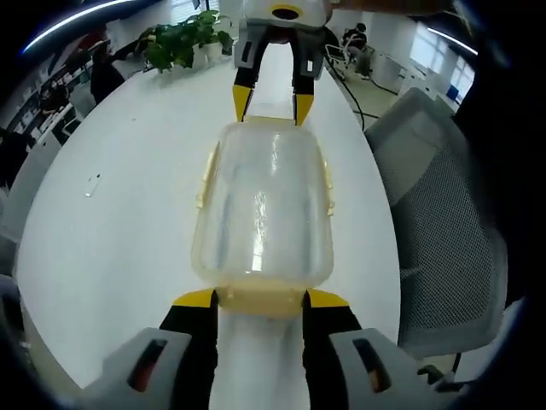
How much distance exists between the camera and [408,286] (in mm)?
192

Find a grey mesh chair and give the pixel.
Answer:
(444, 205)

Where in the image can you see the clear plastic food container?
(264, 205)

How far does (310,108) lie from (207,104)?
0.252 m

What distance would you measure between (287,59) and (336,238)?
0.803m

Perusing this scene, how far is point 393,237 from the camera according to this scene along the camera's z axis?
0.224 m

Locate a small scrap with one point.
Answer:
(91, 184)

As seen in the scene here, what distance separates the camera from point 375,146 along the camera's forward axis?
1.098 ft

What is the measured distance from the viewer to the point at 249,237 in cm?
16.6

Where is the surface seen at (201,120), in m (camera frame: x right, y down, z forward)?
(-0.145, -0.185, 0.343)

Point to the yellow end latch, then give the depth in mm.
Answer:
(260, 304), 111 mm

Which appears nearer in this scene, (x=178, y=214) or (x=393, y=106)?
(x=178, y=214)

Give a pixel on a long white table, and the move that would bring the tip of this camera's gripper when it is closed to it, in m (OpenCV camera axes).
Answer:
(128, 188), offset (-0.252, -0.083, 0.131)

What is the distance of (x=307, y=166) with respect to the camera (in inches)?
7.97

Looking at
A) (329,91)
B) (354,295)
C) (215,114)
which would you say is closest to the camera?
(354,295)

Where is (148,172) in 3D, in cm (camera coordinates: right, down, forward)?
(-21.9, -6.1, 27.3)

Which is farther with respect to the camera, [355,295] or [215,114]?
[215,114]

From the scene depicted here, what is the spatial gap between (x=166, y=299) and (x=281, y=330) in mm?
142

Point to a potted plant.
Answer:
[183, 38]

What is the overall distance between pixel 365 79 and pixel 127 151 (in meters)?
4.272

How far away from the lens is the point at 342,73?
264.2cm

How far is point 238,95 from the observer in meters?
0.175

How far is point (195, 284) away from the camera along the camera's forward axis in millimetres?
190
